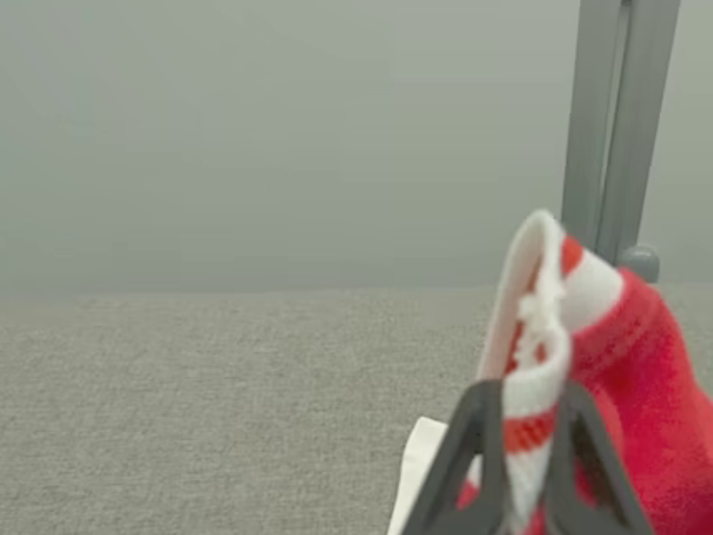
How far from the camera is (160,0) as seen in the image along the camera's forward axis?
0.651 m

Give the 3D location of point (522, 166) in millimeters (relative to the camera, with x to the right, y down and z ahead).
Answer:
(144, -87, 696)

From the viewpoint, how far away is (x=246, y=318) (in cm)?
41.3

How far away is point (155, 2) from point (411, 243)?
0.893 ft

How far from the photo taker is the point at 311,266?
0.752 metres

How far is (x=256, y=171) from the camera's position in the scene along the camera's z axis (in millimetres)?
711

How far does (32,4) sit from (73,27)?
0.031 metres

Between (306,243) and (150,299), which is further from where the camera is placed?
(306,243)

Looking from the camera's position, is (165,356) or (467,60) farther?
(467,60)

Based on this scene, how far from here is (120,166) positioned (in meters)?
0.716

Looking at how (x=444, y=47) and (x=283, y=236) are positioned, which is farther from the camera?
(x=283, y=236)

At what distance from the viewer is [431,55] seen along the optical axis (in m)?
0.656

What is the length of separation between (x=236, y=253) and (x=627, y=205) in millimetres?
351

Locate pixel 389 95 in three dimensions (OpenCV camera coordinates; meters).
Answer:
(0.029, -0.137, 0.674)

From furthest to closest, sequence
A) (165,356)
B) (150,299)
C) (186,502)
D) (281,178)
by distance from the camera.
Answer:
(281,178) > (150,299) > (165,356) > (186,502)

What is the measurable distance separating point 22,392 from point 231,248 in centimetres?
39.0

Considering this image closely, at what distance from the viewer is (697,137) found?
0.674 meters

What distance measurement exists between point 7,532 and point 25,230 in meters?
0.501

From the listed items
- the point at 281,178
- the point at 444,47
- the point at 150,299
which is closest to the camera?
the point at 150,299

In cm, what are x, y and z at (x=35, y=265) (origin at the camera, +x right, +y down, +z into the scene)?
(-27.5, 0.0, 76.5)

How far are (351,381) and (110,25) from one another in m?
0.423

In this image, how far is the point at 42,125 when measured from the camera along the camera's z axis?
2.309 ft

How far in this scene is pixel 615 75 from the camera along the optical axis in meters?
0.655
